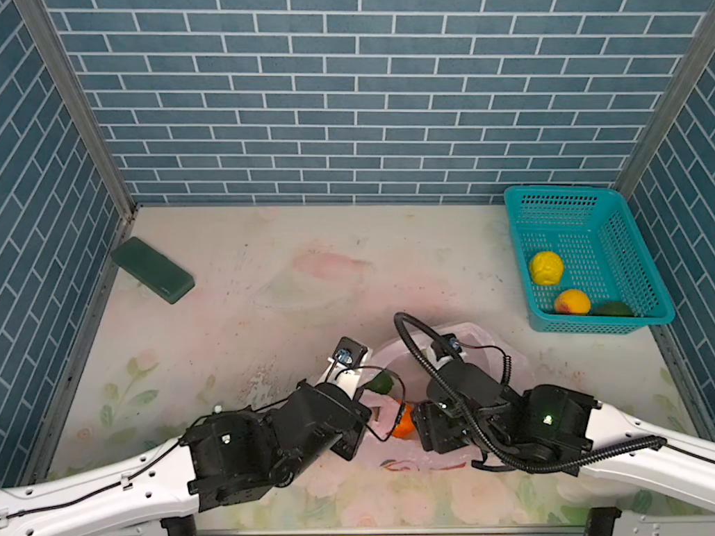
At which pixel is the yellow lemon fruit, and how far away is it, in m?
(547, 266), 1.055 m
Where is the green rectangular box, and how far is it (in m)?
(168, 280), 1.101 m
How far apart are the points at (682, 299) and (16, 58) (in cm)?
132.6
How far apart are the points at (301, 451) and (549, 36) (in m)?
0.854
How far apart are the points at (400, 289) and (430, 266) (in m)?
0.093
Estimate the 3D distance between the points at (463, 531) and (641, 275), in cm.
60.0
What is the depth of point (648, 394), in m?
0.943
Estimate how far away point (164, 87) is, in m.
1.034
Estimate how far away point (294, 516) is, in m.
0.802
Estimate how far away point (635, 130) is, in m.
1.123
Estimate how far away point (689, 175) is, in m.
1.013
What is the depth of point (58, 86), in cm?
99.4
